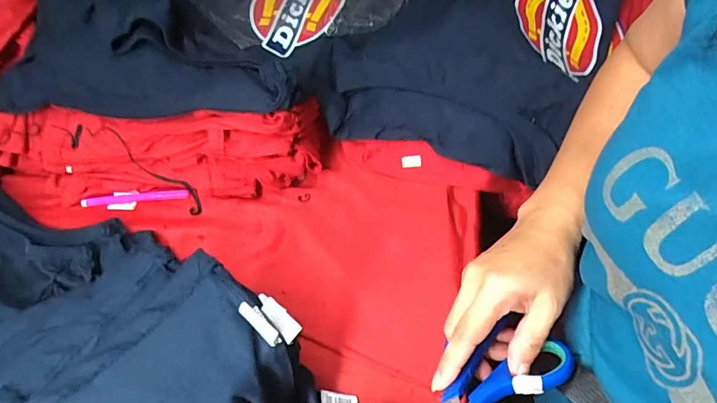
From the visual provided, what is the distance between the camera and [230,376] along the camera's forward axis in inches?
12.01

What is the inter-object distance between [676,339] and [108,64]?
0.563 meters

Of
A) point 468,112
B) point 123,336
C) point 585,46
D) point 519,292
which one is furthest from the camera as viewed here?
point 585,46

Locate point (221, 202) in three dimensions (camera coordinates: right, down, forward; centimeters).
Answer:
(-15.9, 0.1, 51.9)

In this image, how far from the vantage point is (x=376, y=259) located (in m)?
0.462

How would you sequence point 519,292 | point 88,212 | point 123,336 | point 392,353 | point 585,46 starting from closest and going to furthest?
point 519,292
point 123,336
point 392,353
point 88,212
point 585,46

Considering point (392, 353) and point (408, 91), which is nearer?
point (392, 353)

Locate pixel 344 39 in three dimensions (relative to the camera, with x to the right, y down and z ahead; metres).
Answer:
(-0.018, -0.205, 0.568)

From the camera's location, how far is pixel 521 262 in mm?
312

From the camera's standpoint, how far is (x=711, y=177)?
0.201 m

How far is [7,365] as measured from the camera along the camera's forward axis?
0.345 meters

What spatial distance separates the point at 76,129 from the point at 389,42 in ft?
1.290

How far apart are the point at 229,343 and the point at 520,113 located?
36.8cm

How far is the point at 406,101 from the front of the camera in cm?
51.0

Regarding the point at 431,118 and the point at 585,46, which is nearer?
the point at 431,118

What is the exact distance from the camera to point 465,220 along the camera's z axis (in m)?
0.478

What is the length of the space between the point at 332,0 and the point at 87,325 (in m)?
0.494

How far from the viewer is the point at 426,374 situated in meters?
0.397

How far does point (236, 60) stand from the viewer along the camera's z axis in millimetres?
519

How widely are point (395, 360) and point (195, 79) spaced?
0.358 metres

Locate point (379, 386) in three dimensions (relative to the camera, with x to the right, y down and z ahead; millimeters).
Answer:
(18, 164, 397)

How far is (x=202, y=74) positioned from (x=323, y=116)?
0.466 ft

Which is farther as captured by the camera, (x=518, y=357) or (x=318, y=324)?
(x=318, y=324)
